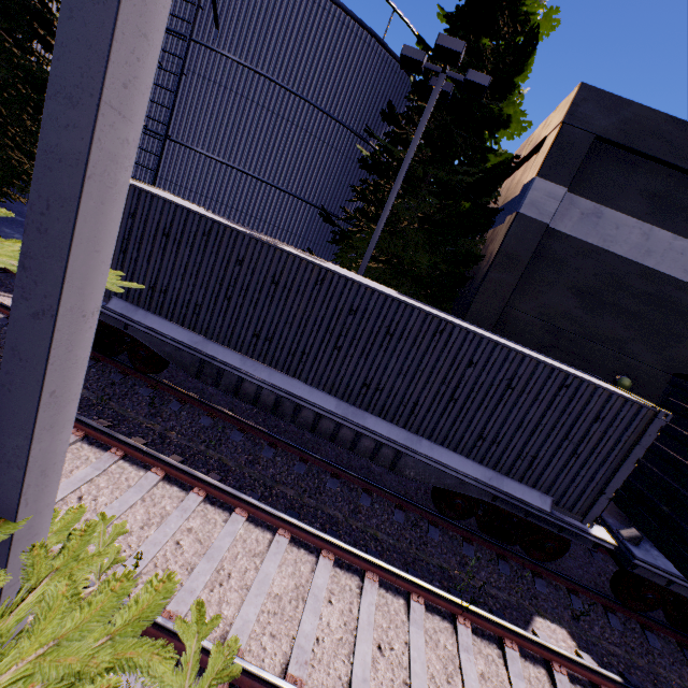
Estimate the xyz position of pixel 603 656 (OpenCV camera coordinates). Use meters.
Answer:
(4.55, 5.48, 6.03)

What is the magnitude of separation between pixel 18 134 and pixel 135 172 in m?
9.67

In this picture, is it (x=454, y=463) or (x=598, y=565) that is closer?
(x=454, y=463)

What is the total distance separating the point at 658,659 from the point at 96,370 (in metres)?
12.8

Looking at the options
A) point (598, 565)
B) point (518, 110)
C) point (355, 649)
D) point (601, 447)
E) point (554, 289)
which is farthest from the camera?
point (518, 110)

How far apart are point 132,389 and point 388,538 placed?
6293mm

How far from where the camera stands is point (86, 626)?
3.37 feet

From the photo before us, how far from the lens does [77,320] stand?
124 cm

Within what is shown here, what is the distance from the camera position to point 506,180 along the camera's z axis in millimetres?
14711

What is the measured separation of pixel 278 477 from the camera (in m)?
6.98

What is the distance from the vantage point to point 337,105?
41.9 feet

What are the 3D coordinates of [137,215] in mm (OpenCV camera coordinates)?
(-4317, -2680, 7176)

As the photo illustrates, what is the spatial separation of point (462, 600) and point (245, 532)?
12.2ft

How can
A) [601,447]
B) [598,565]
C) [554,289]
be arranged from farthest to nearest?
[554,289] → [598,565] → [601,447]

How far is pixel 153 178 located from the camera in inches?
470

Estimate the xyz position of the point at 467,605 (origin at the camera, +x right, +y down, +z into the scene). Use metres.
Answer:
(1.89, 4.01, 5.27)

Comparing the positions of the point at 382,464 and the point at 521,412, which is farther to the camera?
the point at 382,464

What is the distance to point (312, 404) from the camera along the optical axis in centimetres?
706

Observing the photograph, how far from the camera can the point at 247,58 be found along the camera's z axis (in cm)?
1149

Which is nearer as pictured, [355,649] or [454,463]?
[355,649]

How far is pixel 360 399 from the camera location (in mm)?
7105

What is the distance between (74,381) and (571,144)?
1230 cm

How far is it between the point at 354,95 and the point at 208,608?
15.4 meters
